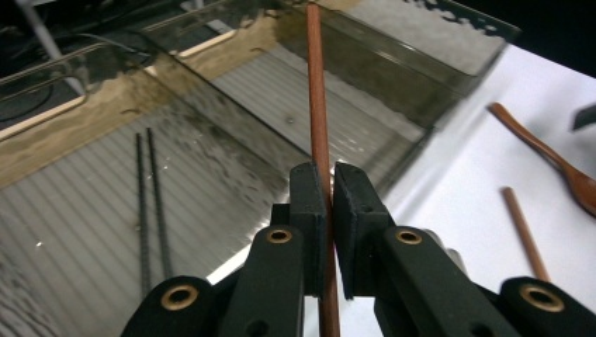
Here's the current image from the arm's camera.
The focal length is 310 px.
measured depth of the point at (115, 250): 22.9 centimetres
distance camera to the point at (443, 52): 42.3 centimetres
estimated depth of the point at (474, 87): 39.2 centimetres
distance from camera to the point at (239, 114): 23.7 centimetres
estimated depth of the point at (494, 285): 24.2 centimetres
camera-nearest of the point at (401, 63) and the point at (373, 14): the point at (401, 63)
